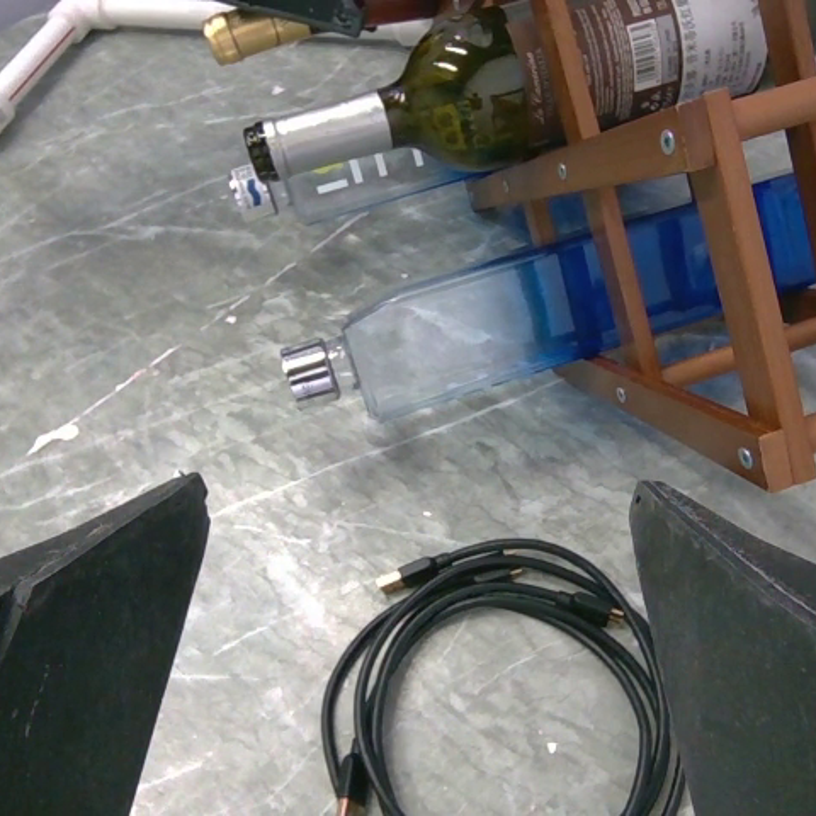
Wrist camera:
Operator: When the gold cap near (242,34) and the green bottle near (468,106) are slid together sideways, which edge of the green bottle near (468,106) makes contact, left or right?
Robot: Left
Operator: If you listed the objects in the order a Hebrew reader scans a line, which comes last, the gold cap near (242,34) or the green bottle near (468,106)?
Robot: The gold cap
